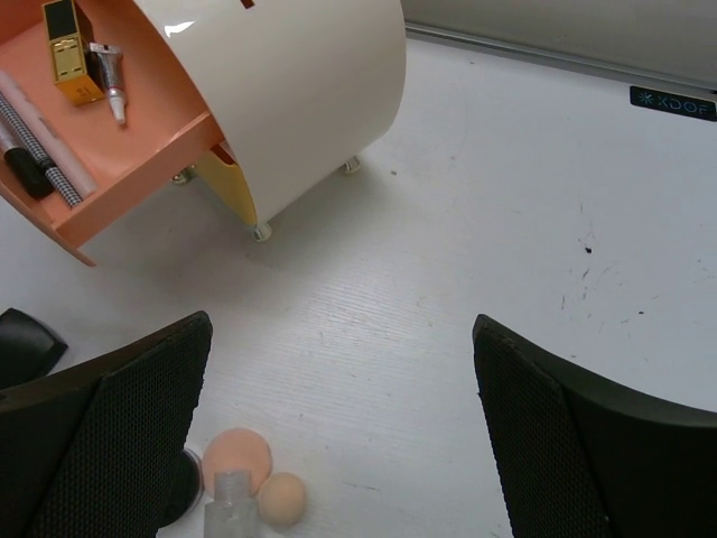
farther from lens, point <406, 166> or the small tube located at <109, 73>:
Point <406, 166>.
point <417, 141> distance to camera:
520mm.
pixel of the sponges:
<238, 454>
